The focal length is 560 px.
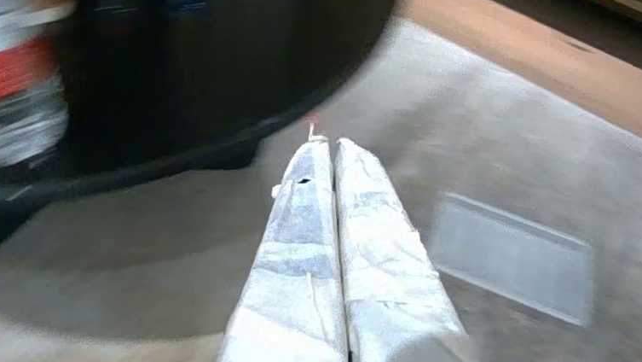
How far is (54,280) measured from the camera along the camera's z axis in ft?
2.666

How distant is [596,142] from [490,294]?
1.770 ft

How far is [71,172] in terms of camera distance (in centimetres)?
40.3

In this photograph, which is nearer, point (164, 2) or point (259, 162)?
point (164, 2)

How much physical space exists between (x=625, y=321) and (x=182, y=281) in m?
0.724

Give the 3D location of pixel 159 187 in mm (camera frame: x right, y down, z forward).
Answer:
(-291, 12, 964)

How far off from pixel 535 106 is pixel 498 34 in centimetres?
30.5

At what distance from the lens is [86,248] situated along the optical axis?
0.860m

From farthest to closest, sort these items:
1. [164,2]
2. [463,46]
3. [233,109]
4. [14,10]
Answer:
[463,46]
[164,2]
[233,109]
[14,10]

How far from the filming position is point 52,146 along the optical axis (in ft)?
1.368

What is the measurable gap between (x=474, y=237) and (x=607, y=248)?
0.254 metres

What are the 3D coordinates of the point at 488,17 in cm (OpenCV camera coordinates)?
(46.0, -45.4, 157.7)

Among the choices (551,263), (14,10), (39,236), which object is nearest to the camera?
(14,10)

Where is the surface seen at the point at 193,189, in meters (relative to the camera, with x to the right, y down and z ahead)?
(-0.231, 0.017, 0.978)

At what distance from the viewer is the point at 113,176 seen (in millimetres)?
412

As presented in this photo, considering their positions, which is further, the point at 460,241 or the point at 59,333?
the point at 460,241

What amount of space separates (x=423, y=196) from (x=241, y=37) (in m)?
0.594

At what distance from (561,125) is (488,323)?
59.1 cm

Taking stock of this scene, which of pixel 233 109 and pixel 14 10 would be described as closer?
pixel 14 10

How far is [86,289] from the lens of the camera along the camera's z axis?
2.662 ft

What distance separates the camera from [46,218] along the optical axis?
880 mm

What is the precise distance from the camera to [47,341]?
29.38 inches

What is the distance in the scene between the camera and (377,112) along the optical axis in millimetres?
1209
